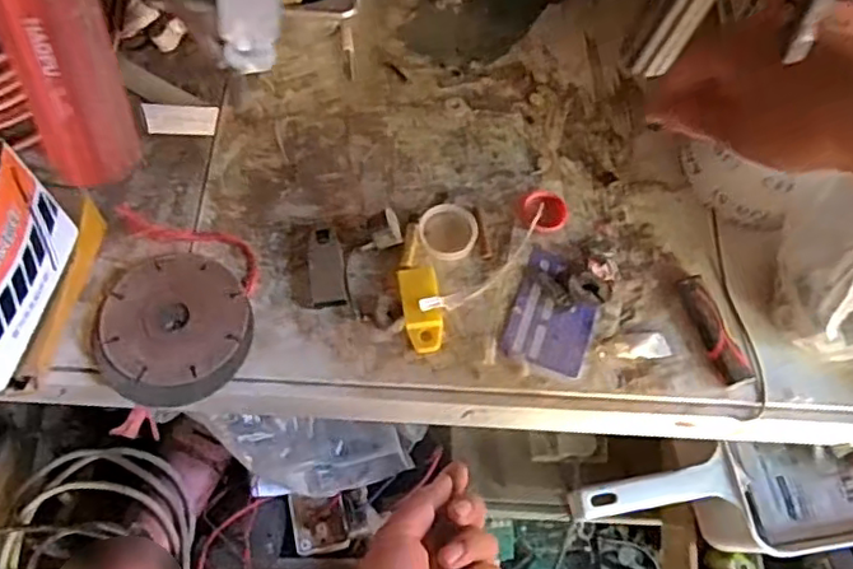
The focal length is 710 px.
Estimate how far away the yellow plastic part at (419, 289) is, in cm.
48.8
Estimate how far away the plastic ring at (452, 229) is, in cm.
50.6
